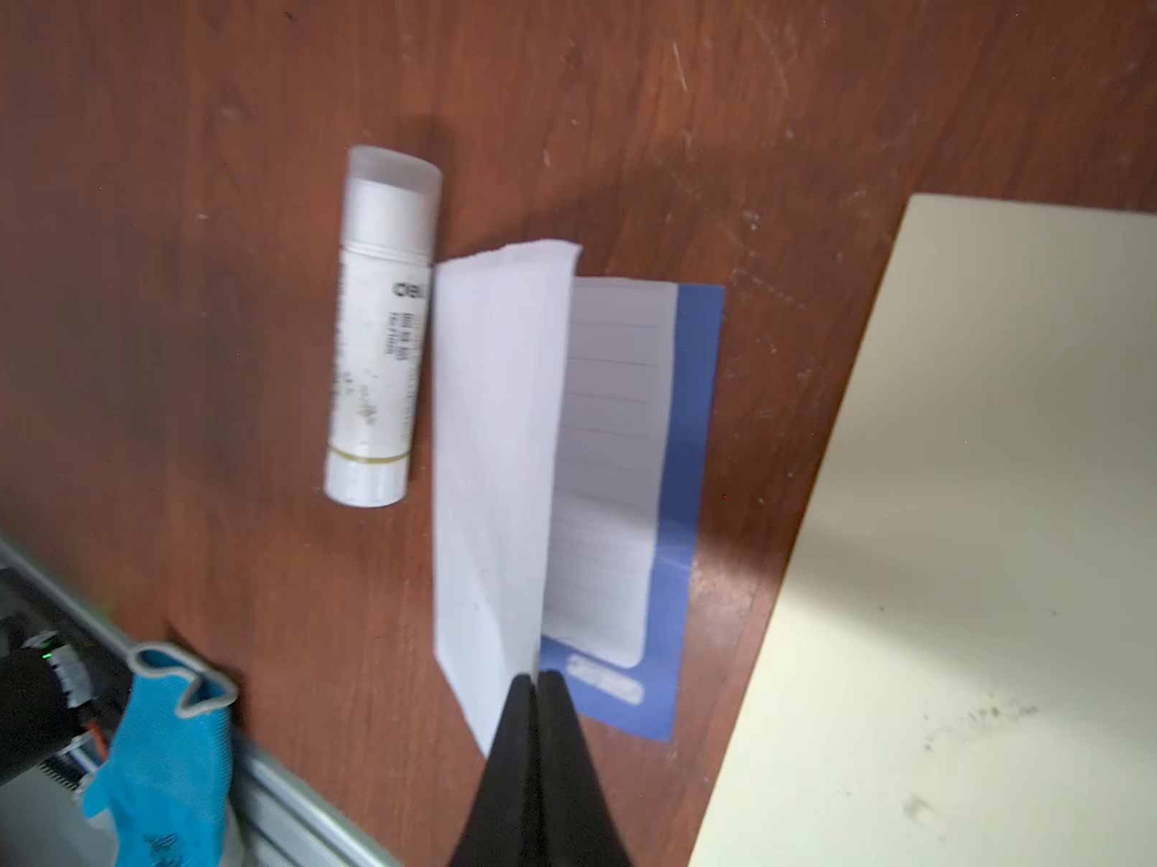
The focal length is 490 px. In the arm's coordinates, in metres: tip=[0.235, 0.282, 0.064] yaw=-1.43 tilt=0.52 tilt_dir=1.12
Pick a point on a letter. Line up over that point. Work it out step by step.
Letter: at (614, 481)
Spot straight below the gripper: (611, 570)
Error right in the picture ≈ 0.000 m
Error up in the picture ≈ 0.025 m
Picture right, in the arm's axes = (cos(yaw), sin(yaw)) = (cos(-1.43), sin(-1.43)) = (0.140, -0.990)
Picture up, in the arm's axes = (-sin(yaw), cos(yaw)) = (0.990, 0.140)
Move = error right × picture right + error up × picture up = 0.000 × (0.140, -0.990) + 0.025 × (0.990, 0.140) = (0.025, 0.004) m
Goal = tip + move = (0.235, 0.282) + (0.025, 0.004) = (0.260, 0.286) m
Length of the move = √(0.025² + 0.004²) = 0.025 m
Lined up already (within 0.02 m)? 0.025 ≥ 0.02, so no
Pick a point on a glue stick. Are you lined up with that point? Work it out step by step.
Glue stick: at (381, 331)
Spot straight below the gripper: (611, 570)
Error right in the picture ≈ -0.064 m
Error up in the picture ≈ 0.066 m
Picture right, in the arm's axes = (cos(yaw), sin(yaw)) = (cos(-1.43), sin(-1.43)) = (0.140, -0.990)
Picture up, in the arm's axes = (-sin(yaw), cos(yaw)) = (0.990, 0.140)
Move = error right × picture right + error up × picture up = -0.064 × (0.140, -0.990) + 0.066 × (0.990, 0.140) = (0.056, 0.073) m
Goal = tip + move = (0.235, 0.282) + (0.056, 0.073) = (0.291, 0.355) m
Length of the move = √(0.056² + 0.073²) = 0.092 m
Lined up (within 0.02 m)? 0.092 ≥ 0.02, so no
